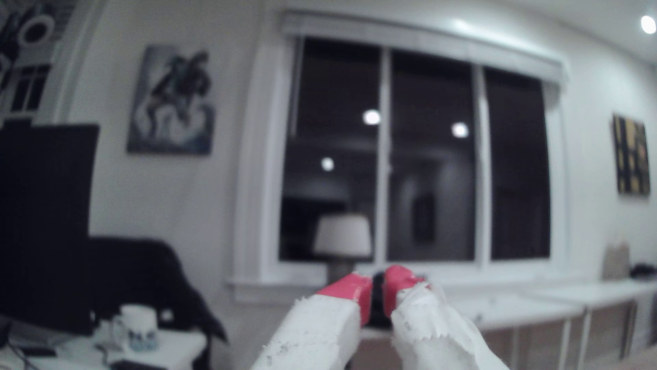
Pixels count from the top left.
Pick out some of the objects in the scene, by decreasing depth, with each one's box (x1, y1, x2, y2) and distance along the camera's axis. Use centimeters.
1. black and gold painting: [613, 114, 650, 196]; 169.6 cm
2. window: [278, 38, 550, 262]; 150.8 cm

